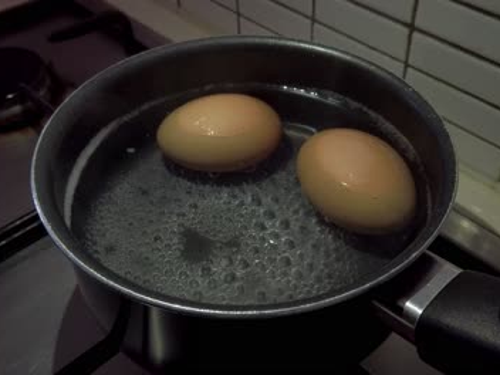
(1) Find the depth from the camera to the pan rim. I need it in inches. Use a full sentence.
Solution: As far as I can tell, the pan rim is 15.4 inches from the camera.
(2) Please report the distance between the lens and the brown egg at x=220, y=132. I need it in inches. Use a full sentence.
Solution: In this image, the depth of the brown egg at x=220, y=132 is roughly 19.7 inches.
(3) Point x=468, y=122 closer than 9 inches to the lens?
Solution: no
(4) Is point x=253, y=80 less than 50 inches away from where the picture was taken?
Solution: yes
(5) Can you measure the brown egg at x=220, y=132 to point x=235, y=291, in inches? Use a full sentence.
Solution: The segment joining the brown egg at x=220, y=132 and point x=235, y=291 has a length of 3.4 inches.
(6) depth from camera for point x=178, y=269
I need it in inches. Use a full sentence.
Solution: Relative to the camera, point x=178, y=269 sits at a depth of 18.8 inches.
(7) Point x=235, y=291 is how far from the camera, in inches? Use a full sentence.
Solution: The estimated depth of point x=235, y=291 from the camera is 18.4 inches.
